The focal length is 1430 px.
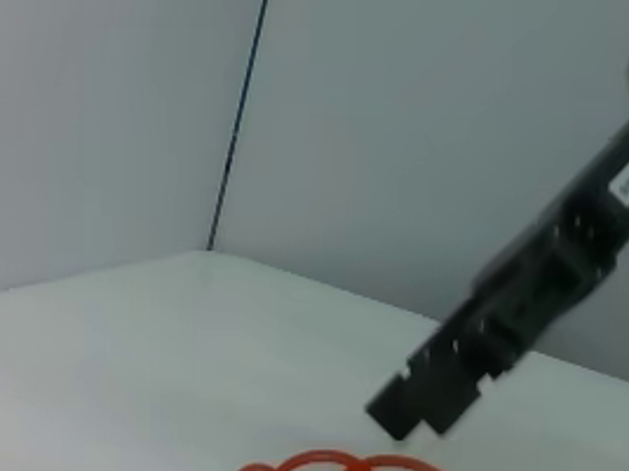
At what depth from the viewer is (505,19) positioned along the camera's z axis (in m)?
0.836

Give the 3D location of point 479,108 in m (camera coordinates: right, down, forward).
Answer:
(0.098, -0.076, 0.849)

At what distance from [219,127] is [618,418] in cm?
30.1

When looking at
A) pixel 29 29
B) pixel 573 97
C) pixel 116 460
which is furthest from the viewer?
pixel 573 97

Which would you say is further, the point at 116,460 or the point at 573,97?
the point at 573,97

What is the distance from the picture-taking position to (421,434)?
645 millimetres

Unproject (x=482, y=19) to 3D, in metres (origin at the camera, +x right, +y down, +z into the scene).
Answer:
(0.099, -0.127, 0.840)

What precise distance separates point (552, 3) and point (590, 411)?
0.793 ft

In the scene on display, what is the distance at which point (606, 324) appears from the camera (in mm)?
843

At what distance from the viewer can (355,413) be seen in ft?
2.147

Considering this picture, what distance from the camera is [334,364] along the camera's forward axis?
0.724 m

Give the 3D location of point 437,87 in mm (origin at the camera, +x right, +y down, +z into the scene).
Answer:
(74, -89, 855)

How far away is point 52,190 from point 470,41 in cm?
26.7

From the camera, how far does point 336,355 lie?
2.421 feet

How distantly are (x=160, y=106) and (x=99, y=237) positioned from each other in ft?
0.266

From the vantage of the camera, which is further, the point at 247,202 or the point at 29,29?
the point at 247,202

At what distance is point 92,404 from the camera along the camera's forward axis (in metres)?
0.592

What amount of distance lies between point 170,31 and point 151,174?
84 millimetres

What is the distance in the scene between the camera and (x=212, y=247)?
0.915m

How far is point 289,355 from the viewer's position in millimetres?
720

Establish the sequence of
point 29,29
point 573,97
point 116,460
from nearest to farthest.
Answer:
point 116,460 < point 29,29 < point 573,97

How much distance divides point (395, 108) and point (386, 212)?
0.064 m
